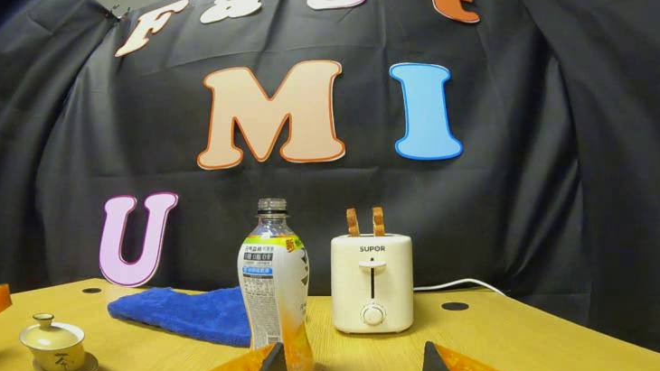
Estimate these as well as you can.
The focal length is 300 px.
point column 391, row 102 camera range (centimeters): 69
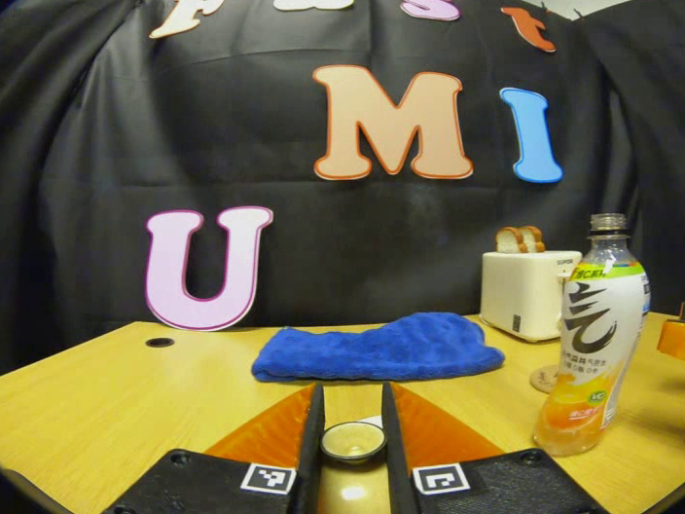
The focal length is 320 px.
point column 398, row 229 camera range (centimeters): 66
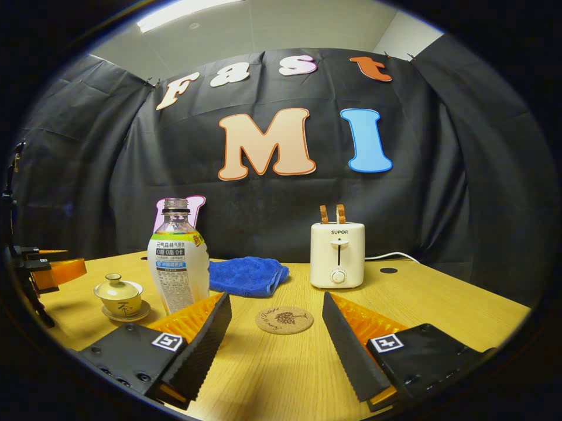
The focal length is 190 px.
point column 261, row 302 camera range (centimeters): 33
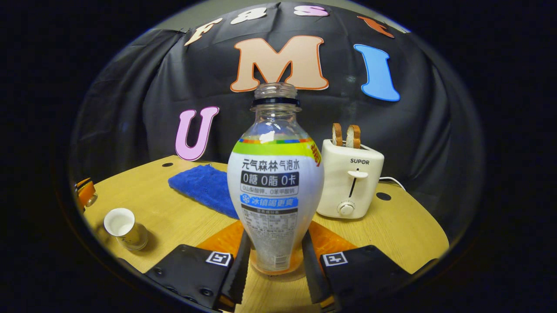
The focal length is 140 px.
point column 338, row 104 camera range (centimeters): 41
